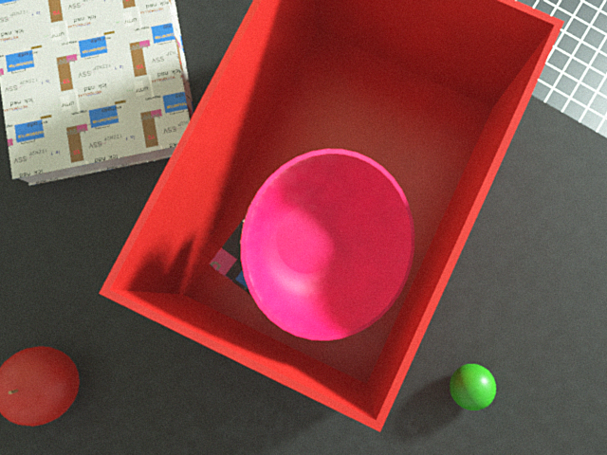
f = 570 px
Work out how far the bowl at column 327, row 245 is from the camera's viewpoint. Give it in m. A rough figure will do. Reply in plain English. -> The picture puts the bowl at column 327, row 245 at a depth of 0.43 m.
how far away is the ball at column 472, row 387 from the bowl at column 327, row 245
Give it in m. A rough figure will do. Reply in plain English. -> Taking depth into account, the bowl at column 327, row 245 and the ball at column 472, row 387 are 0.18 m apart.
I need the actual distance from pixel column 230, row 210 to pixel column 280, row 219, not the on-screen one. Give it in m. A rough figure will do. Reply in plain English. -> Measured in 3D, the distance from pixel column 230, row 210 to pixel column 280, row 219 is 0.15 m.
